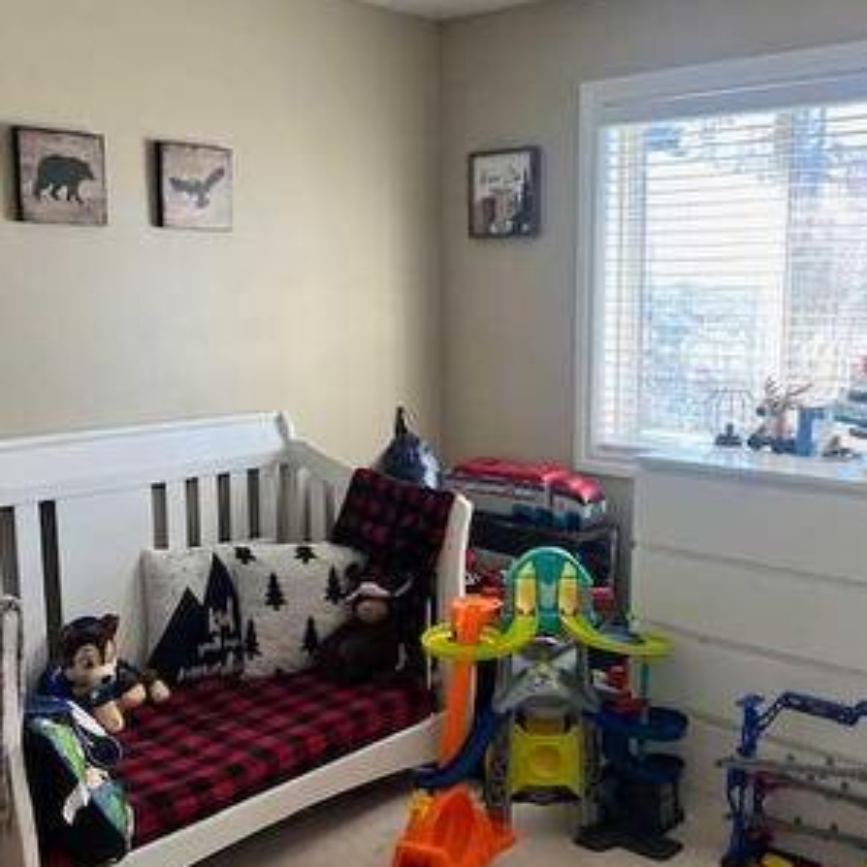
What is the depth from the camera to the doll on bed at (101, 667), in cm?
265.4
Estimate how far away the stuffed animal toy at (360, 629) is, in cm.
305.3
